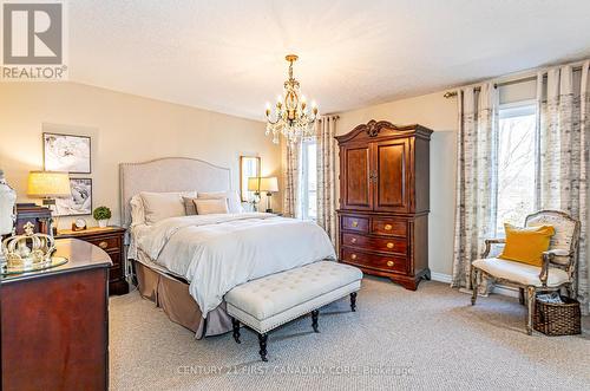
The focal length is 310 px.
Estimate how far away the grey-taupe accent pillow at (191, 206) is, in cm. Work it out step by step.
Edges: (188, 197), (191, 215)
Actual size ≈ 25.2 cm
Size in the image = √((191 - 188)² + (215 - 197)²) = 18 px
Distance = focal length × actual size / size in the image = 310 × 25.2 / 18 = 434.0 cm
